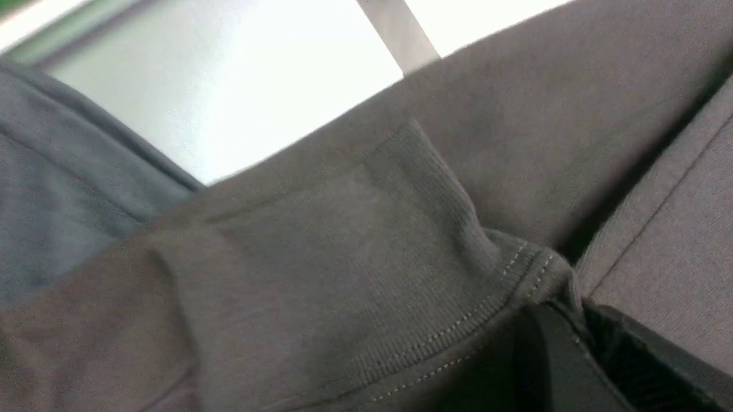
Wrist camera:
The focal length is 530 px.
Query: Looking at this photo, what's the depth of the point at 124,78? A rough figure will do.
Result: roughly 16 centimeters
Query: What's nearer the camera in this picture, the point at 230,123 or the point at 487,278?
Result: the point at 487,278
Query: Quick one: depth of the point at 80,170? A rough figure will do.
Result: roughly 15 centimeters
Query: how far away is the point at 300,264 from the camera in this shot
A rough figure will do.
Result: roughly 14 centimeters
